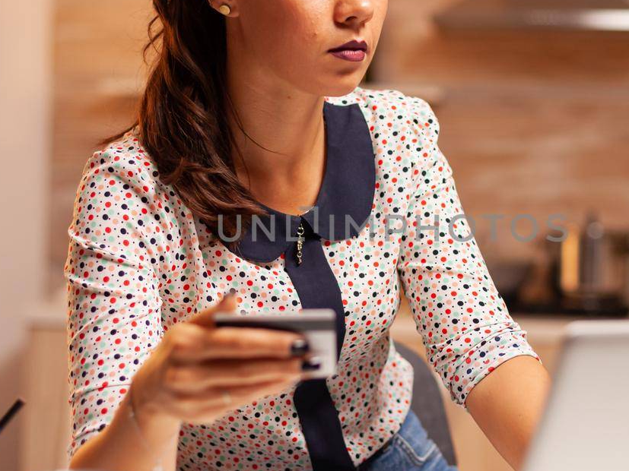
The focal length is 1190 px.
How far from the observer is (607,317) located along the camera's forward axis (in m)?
3.20

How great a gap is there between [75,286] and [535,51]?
2.53 m

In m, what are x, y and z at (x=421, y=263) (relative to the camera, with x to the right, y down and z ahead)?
(0.13, 0.03, 1.43)

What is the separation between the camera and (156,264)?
52.8 inches

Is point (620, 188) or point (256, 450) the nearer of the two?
point (256, 450)

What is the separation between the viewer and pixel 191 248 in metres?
1.37

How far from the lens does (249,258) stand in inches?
54.2

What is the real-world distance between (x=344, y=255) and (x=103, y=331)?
340mm

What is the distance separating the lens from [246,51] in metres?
1.45

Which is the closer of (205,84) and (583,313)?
(205,84)

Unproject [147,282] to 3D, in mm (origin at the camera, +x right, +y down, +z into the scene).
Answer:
(-175, 49, 1265)

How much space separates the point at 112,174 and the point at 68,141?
96.1 inches

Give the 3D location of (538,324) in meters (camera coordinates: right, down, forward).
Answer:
(0.59, 0.23, 3.11)

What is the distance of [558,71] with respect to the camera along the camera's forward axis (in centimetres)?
352

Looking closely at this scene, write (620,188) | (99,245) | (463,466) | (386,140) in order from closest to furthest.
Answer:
(99,245) → (386,140) → (463,466) → (620,188)

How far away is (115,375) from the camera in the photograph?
1.17 meters

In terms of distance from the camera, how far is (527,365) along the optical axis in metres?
1.31

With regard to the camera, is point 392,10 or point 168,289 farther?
point 392,10

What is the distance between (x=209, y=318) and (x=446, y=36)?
2804 millimetres

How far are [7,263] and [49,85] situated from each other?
0.56 m

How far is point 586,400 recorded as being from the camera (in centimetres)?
66

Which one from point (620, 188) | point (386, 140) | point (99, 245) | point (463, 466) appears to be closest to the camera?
point (99, 245)

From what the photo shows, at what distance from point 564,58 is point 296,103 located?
7.37ft
